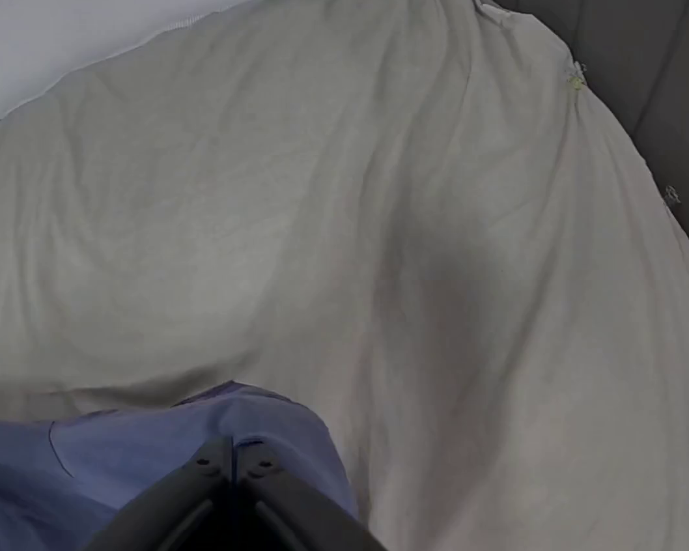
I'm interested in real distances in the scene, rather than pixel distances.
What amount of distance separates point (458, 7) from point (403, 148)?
0.366m

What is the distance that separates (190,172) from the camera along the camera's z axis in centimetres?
41.9

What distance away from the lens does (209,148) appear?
43.5 cm

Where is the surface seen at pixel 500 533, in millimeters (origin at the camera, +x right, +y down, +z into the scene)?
(137, 194, 234)

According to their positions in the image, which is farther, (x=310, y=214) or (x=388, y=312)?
(x=310, y=214)

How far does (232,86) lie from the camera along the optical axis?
1.627 feet

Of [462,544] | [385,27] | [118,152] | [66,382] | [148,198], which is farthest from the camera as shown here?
[385,27]

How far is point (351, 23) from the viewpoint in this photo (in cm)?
54.6

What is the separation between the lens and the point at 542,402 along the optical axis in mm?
273

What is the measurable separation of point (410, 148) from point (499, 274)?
0.163 metres

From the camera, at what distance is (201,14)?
2.376 ft

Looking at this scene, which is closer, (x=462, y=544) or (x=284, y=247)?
(x=462, y=544)

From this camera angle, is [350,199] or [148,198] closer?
[350,199]

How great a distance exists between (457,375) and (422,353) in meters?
0.034

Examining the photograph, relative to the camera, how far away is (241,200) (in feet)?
1.275

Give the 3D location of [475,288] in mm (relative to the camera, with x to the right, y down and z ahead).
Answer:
(117, 11, 320)

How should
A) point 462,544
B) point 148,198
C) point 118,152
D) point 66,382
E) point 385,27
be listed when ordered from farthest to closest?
point 385,27, point 118,152, point 148,198, point 66,382, point 462,544

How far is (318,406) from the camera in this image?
28.9 centimetres

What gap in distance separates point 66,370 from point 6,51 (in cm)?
96.1

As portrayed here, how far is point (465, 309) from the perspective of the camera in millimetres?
314

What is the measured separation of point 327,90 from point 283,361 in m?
0.355

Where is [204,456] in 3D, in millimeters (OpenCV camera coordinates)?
(-35, 48, 85)

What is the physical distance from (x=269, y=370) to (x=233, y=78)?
45.3cm
